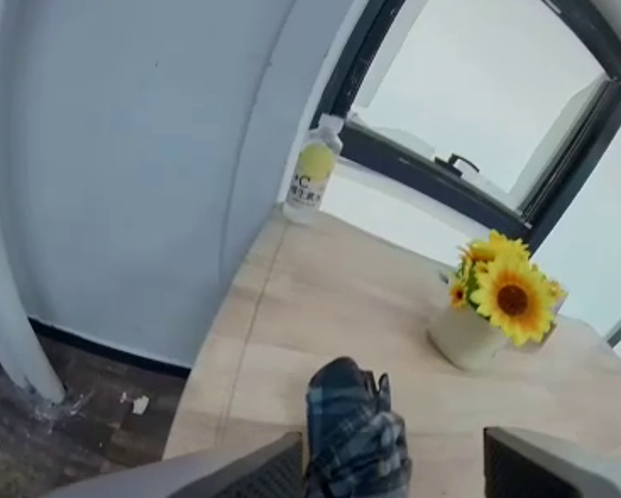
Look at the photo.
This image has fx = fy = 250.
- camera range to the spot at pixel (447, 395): 23.0 cm
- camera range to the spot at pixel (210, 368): 20.7 cm
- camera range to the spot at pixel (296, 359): 23.6 cm
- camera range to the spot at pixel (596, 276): 83.2 cm
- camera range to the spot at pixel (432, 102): 70.6 cm
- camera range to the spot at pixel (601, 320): 96.2 cm
